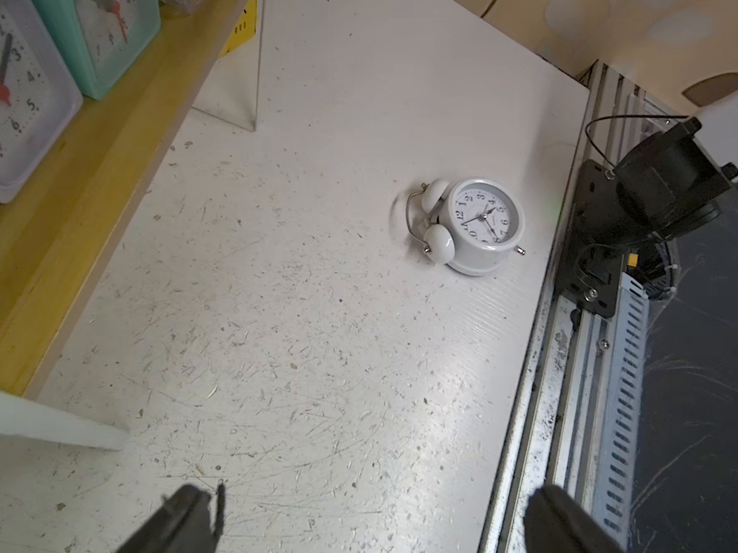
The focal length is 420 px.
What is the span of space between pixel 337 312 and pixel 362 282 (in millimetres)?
37

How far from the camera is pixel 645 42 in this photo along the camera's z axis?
60.3 cm

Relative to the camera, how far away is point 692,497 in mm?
394

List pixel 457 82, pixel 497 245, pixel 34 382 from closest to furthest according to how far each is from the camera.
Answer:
pixel 34 382
pixel 497 245
pixel 457 82

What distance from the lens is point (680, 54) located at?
0.597 metres

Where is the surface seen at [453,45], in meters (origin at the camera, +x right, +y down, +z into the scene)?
(0.113, -0.289, 0.551)

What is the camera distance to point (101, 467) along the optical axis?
0.919ft

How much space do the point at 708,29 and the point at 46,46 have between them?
74.9 centimetres

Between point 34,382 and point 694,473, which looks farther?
point 694,473

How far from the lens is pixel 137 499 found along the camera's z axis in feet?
0.915

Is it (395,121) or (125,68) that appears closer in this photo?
(125,68)

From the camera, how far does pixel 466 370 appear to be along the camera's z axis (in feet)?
1.253

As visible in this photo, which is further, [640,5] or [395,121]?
[640,5]

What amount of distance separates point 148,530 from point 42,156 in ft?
0.553

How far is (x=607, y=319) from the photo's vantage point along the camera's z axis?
44.7 cm

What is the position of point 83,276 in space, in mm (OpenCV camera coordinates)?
(-116, 0, 170)

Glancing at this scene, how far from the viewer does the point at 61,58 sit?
17.3 centimetres

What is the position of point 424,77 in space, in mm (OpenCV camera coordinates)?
(68, -230, 511)

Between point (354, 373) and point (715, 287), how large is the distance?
479 mm

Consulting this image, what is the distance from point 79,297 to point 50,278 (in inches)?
0.49

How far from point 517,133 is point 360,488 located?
426 mm

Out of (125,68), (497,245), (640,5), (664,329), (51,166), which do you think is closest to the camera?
(51,166)

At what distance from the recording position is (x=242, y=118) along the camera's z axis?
0.409 m
